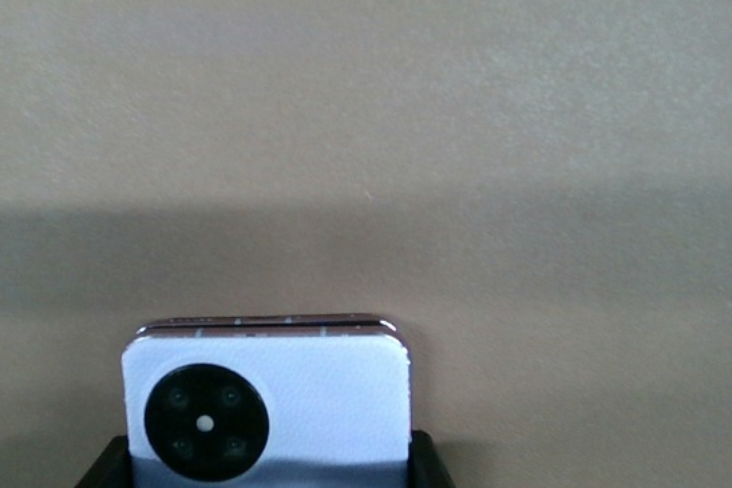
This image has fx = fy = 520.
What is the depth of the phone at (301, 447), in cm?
13.1
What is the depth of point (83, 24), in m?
0.13
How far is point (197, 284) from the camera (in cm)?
13.9
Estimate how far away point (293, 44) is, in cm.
12.7
